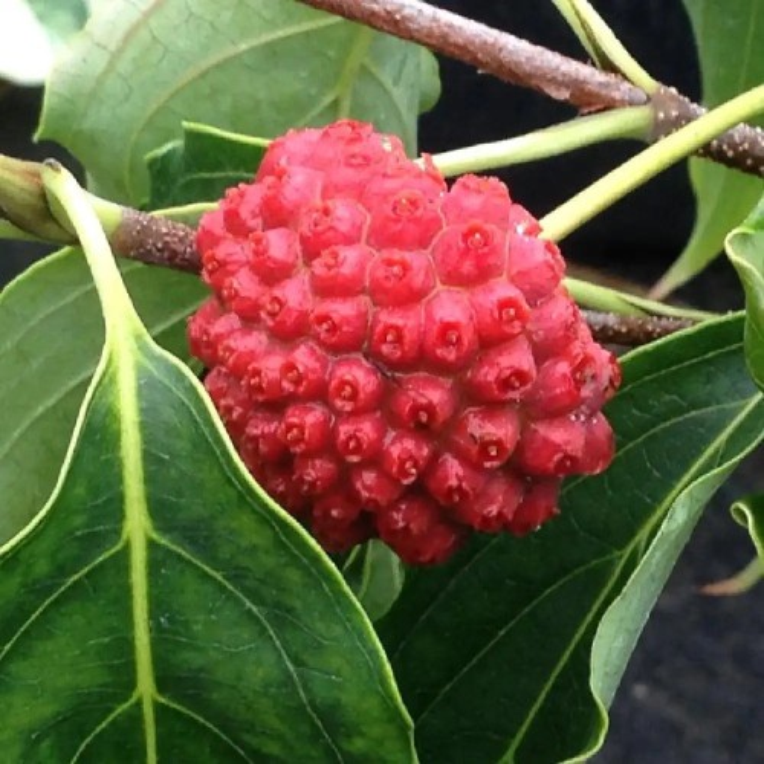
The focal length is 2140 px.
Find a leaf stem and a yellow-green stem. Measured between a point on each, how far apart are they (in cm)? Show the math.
Leaf stem: pixel (547, 141), depth ≈ 12.7 cm
Yellow-green stem: pixel (92, 249), depth ≈ 11.4 cm
Offset in the image plane ≈ 2.6 cm
Depth offset = 12.7 - 11.4 = 1.3 cm
Total distance = sqrt(offset in the image plane^2 + depth offset^2) = sqrt(2.6^2 + 1.3^2) = 2.9 cm
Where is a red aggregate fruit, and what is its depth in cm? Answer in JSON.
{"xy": [396, 346], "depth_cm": 11.0}
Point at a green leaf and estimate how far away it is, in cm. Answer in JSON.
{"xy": [202, 165], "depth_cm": 13.6}
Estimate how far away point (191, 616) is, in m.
0.113
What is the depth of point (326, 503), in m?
0.114
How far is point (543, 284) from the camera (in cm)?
11.1
